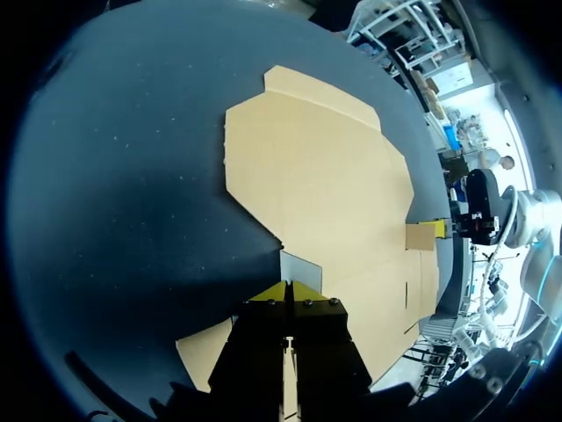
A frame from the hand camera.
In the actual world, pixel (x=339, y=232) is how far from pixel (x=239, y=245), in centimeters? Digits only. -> 9
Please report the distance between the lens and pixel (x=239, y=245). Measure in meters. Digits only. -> 0.12
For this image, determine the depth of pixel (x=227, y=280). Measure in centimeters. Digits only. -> 11
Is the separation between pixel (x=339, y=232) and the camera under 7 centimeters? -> No.
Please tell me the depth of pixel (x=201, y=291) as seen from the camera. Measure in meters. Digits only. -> 0.10
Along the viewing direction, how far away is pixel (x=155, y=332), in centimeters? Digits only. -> 8
